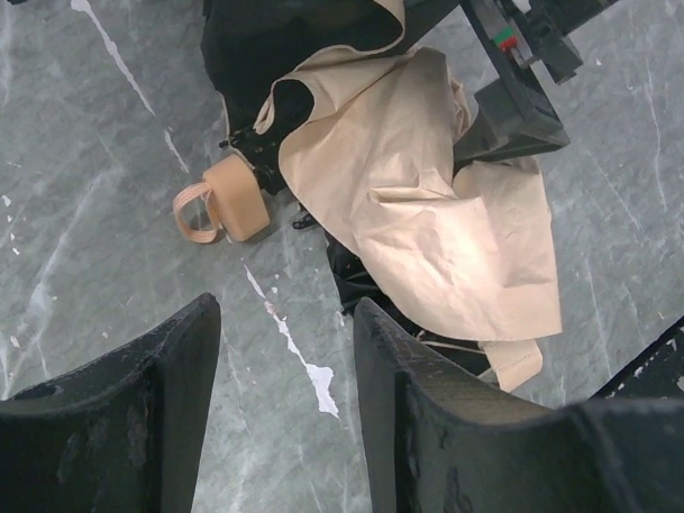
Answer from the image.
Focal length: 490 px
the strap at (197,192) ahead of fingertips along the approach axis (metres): 0.12
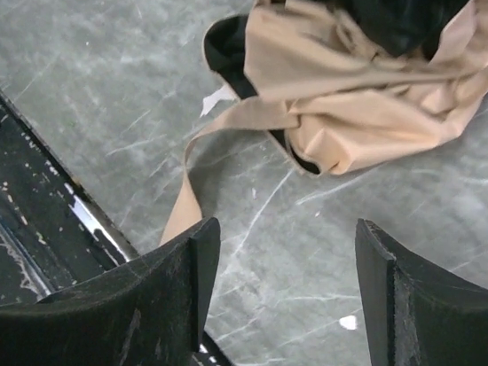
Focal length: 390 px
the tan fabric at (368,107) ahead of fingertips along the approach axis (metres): 0.09
